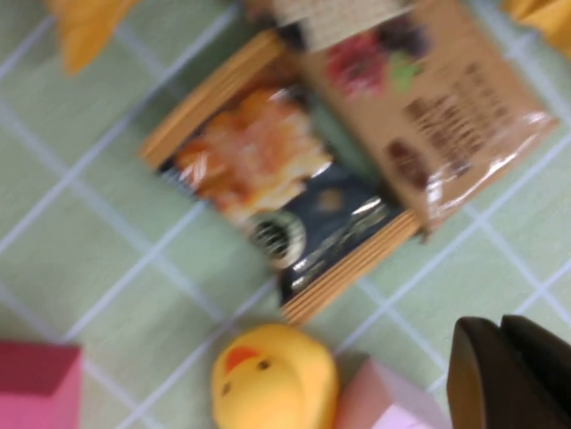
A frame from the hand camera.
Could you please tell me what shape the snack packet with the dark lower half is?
It is roughly rectangular.
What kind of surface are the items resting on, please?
They are on a pale green surface with a grid of light lines, like tiles.
Find the depth of the surface at (x=405, y=84).
7.2 inches.
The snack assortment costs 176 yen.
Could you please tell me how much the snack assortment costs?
176 yen.
I need to know if the small dark snack packet at (x=285, y=197) is closer than 3.7 inches to the camera. Yes or no?
No.
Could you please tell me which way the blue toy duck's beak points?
The toy duck is actually yellow rather than blue, and its orange beak points toward the upper left of the photo.
